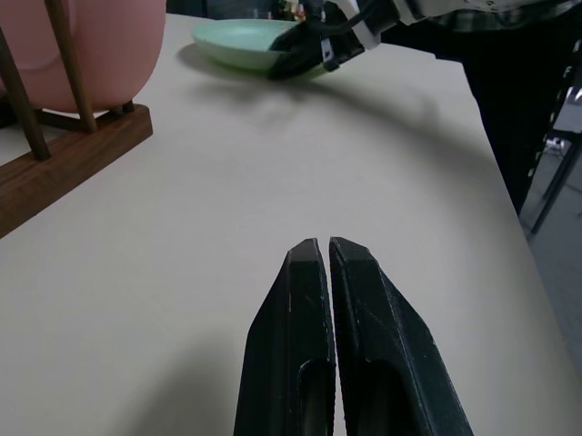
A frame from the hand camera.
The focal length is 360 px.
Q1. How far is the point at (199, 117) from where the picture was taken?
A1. Roughly 30.5 centimeters.

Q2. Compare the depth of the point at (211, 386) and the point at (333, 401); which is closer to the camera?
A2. The point at (333, 401).

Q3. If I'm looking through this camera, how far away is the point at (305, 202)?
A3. Roughly 22.2 centimeters.

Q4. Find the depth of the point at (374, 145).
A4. Roughly 29.4 centimeters.

